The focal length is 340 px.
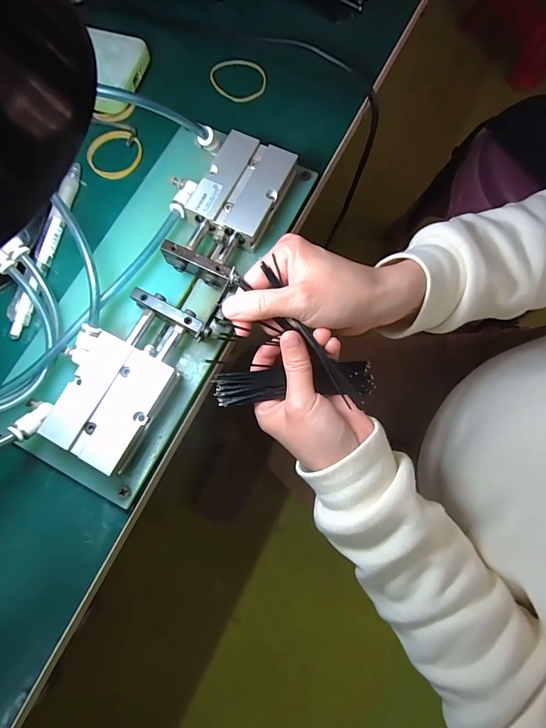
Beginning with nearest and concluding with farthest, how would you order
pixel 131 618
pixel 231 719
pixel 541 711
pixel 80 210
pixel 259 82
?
pixel 541 711
pixel 80 210
pixel 259 82
pixel 131 618
pixel 231 719

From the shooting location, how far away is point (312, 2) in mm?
326

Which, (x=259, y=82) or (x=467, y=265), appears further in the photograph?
(x=259, y=82)

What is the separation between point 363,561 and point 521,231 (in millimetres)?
254

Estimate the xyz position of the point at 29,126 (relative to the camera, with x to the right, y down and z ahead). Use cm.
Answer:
(-7.4, -7.2, 10.2)

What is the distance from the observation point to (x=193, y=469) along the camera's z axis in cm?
102.1

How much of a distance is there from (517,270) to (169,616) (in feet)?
3.953

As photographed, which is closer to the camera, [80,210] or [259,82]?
[80,210]

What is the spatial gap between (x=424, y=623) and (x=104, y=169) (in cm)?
40.8

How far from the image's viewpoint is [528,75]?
4.109 ft

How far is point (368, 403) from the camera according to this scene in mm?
514

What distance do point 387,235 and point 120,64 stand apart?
3.001 feet

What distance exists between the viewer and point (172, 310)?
0.223 meters

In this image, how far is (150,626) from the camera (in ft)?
3.071

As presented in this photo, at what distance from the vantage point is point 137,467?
0.718 ft

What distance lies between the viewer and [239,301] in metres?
0.222

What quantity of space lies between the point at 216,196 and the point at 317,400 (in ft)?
0.520

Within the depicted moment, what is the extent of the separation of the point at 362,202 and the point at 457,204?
844 millimetres

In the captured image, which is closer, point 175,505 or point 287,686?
point 175,505

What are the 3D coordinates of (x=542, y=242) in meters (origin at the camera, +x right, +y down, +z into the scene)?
(0.186, -0.084, 0.250)

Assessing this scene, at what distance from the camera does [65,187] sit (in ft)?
0.869

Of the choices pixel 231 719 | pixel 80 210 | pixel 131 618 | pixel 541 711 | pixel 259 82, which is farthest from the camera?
pixel 231 719

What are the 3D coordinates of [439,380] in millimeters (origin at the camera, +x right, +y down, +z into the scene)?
(227, 24, 484)
